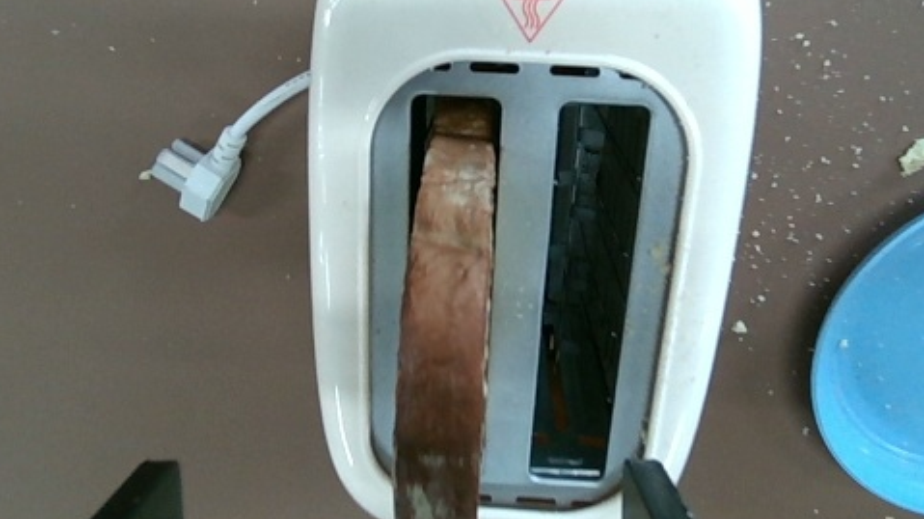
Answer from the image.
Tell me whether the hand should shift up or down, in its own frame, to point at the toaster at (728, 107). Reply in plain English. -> Go up.
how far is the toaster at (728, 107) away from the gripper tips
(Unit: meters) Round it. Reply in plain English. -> The gap is 0.13 m.
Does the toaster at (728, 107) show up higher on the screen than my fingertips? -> Yes.
